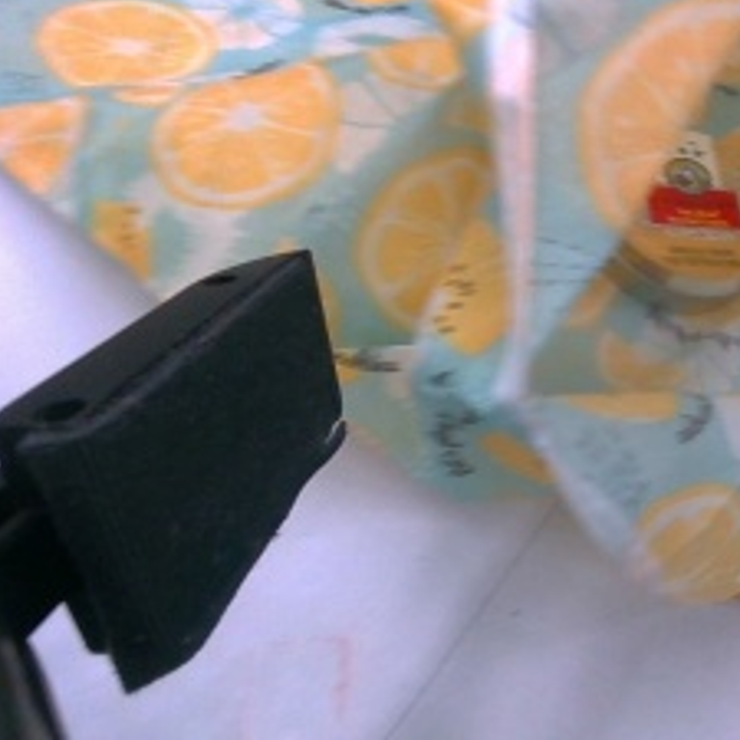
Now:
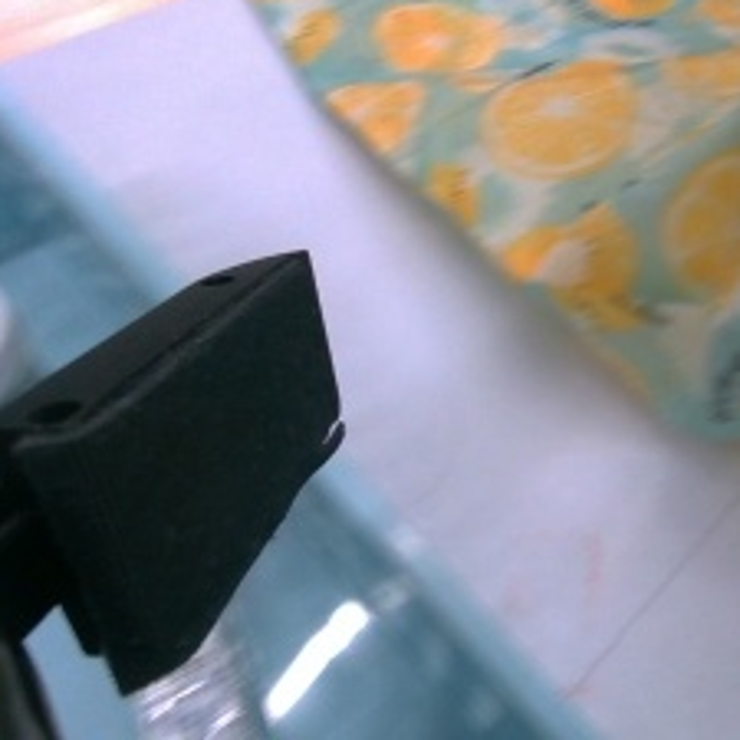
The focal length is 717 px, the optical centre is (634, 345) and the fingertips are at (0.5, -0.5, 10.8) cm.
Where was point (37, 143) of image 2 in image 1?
out of view
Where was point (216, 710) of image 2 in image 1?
out of view
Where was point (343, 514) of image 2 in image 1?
out of view
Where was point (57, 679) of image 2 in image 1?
out of view
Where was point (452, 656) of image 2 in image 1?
out of view
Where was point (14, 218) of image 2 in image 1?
out of view
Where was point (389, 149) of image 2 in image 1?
[45, 188]
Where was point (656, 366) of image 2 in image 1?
[391, 420]
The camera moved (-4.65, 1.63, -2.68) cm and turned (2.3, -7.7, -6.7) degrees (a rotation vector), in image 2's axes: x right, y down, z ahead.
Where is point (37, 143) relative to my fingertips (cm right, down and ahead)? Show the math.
Same point in image 1: out of view, so can't triangulate
Depth ≈ 15.2 cm
Right of the camera ≈ -12.8 cm
Down from the camera ≈ -4.4 cm
From the fingertips = (right, down, depth) - fingertips = (-12.8, -4.4, 15.2) - (0.5, -0.5, 10.8) = (-13.3, -3.9, 4.4) cm
Between the fingers? no
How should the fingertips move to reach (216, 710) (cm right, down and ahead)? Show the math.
Same point in image 1: out of view, so can't triangulate
Depth ≈ 16.1 cm
Right of the camera ≈ -9.5 cm
Down from the camera ≈ 8.3 cm
From the fingertips = (right, down, depth) - fingertips = (-9.5, 8.3, 16.1) - (0.5, -0.5, 10.8) = (-10.0, 8.8, 5.3) cm
Between the fingers? no
